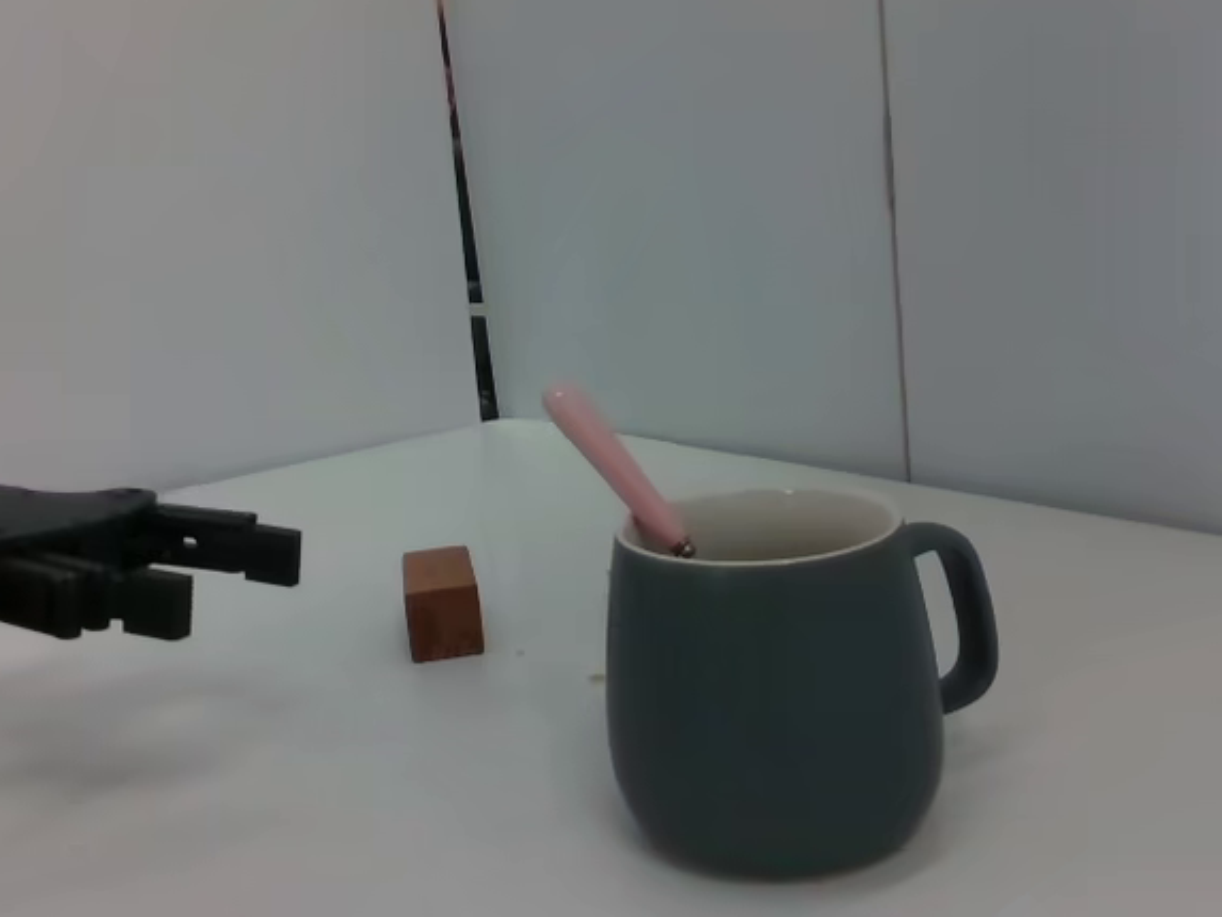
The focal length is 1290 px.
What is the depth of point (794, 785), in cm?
34.7
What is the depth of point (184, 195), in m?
0.892
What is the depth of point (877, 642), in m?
0.344
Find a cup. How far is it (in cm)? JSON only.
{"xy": [775, 683], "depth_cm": 34.3}
